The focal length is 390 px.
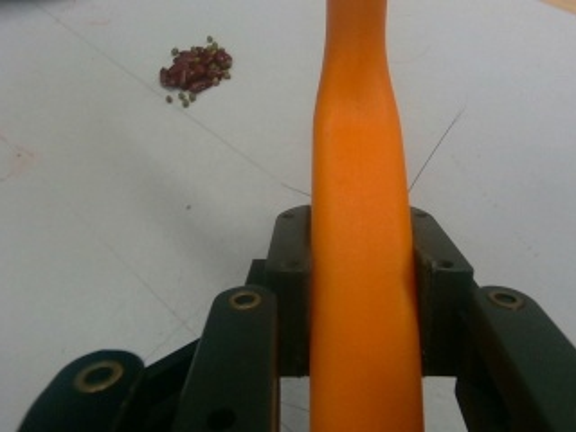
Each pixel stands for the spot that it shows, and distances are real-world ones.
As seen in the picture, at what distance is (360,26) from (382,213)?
54mm

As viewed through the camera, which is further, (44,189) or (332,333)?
(44,189)

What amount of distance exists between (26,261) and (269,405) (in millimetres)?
211

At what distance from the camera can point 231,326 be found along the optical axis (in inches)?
2.54

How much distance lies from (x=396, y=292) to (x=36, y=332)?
0.609 feet

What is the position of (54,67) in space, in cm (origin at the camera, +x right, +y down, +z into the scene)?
(-17.0, -10.9, 29.7)

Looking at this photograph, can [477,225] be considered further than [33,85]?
No

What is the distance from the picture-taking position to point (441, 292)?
0.241 ft

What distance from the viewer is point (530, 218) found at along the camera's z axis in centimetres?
21.5

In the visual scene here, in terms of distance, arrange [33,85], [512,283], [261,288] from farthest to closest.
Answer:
[33,85] > [512,283] > [261,288]

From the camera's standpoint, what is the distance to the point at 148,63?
29.6 centimetres

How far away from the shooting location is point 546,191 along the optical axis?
22.4 cm

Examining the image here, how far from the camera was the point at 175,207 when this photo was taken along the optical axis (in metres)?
0.228

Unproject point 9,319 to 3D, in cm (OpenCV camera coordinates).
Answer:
(-13.3, 5.0, 19.7)

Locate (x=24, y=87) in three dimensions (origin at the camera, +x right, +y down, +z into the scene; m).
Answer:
(-0.184, -0.090, 0.286)

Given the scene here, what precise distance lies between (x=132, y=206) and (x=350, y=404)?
0.191m

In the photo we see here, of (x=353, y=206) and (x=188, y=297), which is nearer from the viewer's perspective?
(x=353, y=206)

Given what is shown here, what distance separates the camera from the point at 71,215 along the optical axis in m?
0.228

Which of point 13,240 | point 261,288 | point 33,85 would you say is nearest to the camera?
point 261,288

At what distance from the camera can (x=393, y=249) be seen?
82mm

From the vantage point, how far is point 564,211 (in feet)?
0.710

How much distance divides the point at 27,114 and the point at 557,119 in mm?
358

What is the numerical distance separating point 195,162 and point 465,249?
0.544ft
